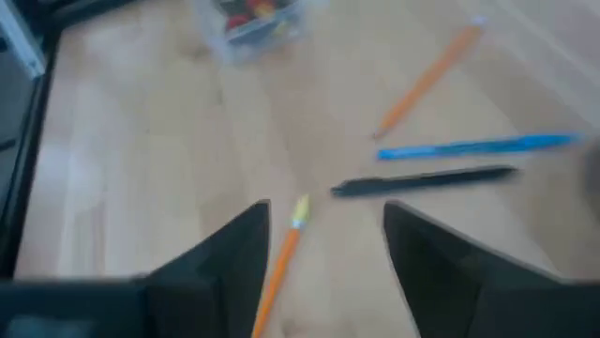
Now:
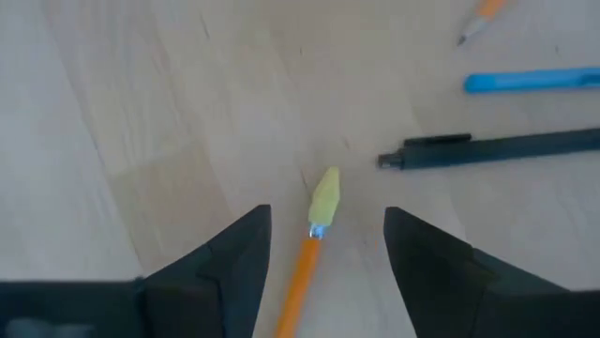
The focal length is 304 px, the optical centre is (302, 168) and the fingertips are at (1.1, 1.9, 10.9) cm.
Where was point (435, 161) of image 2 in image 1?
[362, 190]
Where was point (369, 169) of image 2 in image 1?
[327, 196]
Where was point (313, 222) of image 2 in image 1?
[294, 219]
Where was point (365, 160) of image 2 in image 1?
[325, 192]
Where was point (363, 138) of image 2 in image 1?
[325, 183]
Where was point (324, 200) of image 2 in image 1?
[301, 208]
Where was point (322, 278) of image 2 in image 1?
[298, 251]
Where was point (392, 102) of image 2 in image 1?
[341, 165]
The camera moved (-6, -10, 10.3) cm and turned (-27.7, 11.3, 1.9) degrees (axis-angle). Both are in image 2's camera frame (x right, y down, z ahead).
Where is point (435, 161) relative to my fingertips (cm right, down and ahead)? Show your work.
Same point in image 1: (362, 190)
Lens distortion: small
With the camera's turn undone = (362, 190) rotated by (27.7, -11.3, -1.9) degrees = (301, 35)
Disparity in x = 301 - 435 = -134 px
Pixels from centre = 301 - 302 = -1 px
Depth = (focal length * move right - pixels from centre * move ahead) / disparity = (304 * (-6) - (-1) * 10.3) / (-134) = (-1824 - (-10.3)) / (-134) = -1813.7 / (-134) = 13.5 cm
Right of the camera = (x - centre x) * depth / focal length = (435 - 302) * 13.5 / 304 = 5.9 cm
Down from the camera = (y - centre y) * depth / focal length = (161 - 168) * 13.5 / 304 = -0.3 cm
Offset = (right, down, depth) - fingertips = (5.9, -0.3, 13.5) - (1.1, 1.9, 10.9) = (4.8, -2.2, 2.6) cm
Between the fingers? no
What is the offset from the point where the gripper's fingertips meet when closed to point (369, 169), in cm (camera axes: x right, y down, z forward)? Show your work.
Same point in image 1: (327, 196)
Lens distortion: small
With the camera's turn undone = (327, 196) rotated by (27.7, -11.3, -1.9) degrees = (264, 42)
Disparity in y = 42 - 169 = -127 px
Pixels from centre = 42 - 168 = -126 px
Depth = (focal length * move down - pixels from centre * move ahead) / disparity = (304 * (-10) - (-126) * 10.3) / (-127) = (-3040 - (-1297.8)) / (-127) = -1742.2 / (-127) = 13.7 cm
Right of the camera = (x - centre x) * depth / focal length = (369 - 302) * 13.7 / 304 = 3.0 cm
Down from the camera = (y - centre y) * depth / focal length = (169 - 168) * 13.7 / 304 = 0.0 cm
Offset = (right, down, depth) - fingertips = (3.0, 0.0, 13.7) - (1.1, 1.9, 10.9) = (1.9, -1.9, 2.8) cm
Between the fingers? no
